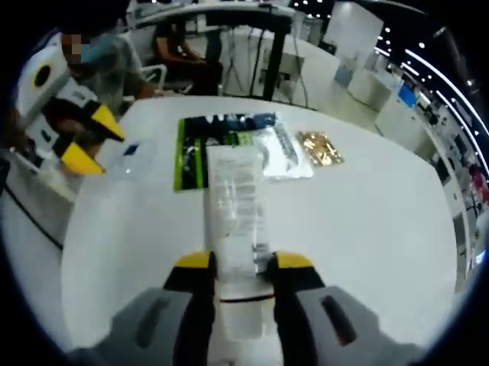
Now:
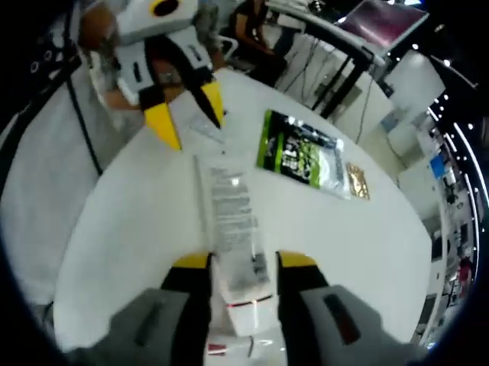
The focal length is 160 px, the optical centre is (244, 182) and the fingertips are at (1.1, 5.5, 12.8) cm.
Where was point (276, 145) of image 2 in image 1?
[194, 154]
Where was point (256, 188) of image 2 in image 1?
[180, 213]
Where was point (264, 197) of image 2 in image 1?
[190, 217]
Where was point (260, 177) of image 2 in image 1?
[182, 197]
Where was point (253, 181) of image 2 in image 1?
[176, 204]
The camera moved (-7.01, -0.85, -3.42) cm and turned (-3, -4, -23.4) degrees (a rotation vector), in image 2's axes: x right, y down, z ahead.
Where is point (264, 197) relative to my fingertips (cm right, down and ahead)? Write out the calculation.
In image 1: (190, 217)
Lens distortion: small
Without the rotation = (190, 217) rotated by (3, 4, 23.4) degrees = (195, 187)
Disparity in x = 195 - 264 = -69 px
Pixels from centre = 195 - 244 = -49 px
Depth = (focal length × move right - pixels from centre × move ahead) / disparity = (160 × (-7.01) - (-49) × (-3.42)) / (-69) = (-1121.6 - 167.58) / (-69) = -1289.18 / (-69) = 18.7 cm
Right of the camera = (x - centre x) × depth / focal length = (264 - 244) × 18.7 / 160 = 2.3 cm
Down from the camera = (y - centre y) × depth / focal length = (197 - 182) × 18.7 / 160 = 1.8 cm
Offset = (right, down, depth) - fingertips = (2.3, 1.8, 18.7) - (1.1, 5.5, 12.8) = (1.2, -3.7, 5.9) cm
Between the fingers? no
